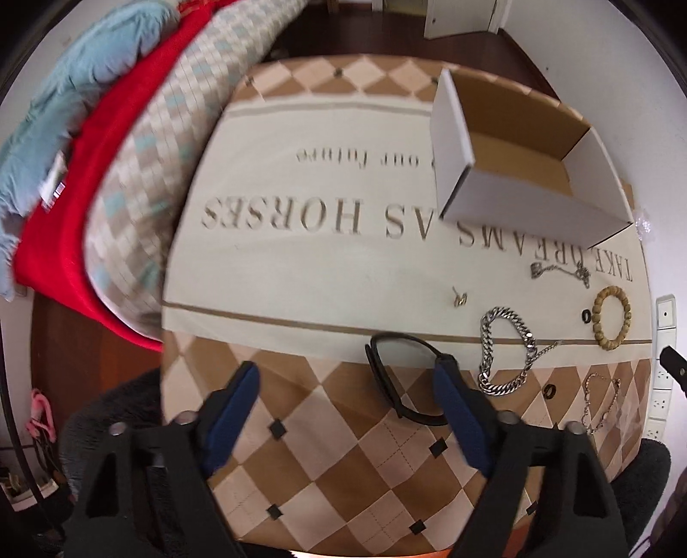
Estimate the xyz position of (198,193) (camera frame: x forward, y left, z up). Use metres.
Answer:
(0.218, 0.146, 0.097)

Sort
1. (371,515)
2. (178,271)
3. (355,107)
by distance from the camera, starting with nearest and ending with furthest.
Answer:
1. (371,515)
2. (178,271)
3. (355,107)

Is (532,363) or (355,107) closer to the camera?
(532,363)

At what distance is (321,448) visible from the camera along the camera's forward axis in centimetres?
16.7

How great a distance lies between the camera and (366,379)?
0.177m

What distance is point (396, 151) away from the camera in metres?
0.214

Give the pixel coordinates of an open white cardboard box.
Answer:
[515,172]

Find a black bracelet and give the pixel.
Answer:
(387, 382)

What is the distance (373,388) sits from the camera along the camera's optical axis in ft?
0.574

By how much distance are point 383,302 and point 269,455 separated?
0.482 feet

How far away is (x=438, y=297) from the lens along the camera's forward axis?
0.186 m

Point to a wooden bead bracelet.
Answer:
(612, 318)

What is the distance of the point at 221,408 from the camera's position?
0.245ft

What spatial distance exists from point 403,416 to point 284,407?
8.6cm

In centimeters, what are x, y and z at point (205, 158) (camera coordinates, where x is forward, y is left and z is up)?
(22.7, 15.0, 14.3)

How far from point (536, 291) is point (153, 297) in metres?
0.396

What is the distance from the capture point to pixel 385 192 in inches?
8.08

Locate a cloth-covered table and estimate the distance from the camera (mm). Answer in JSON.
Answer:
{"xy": [301, 266], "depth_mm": 196}

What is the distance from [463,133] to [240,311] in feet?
0.662

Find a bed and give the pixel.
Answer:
(107,129)

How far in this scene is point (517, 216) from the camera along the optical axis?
171 mm

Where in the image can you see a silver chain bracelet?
(507,348)
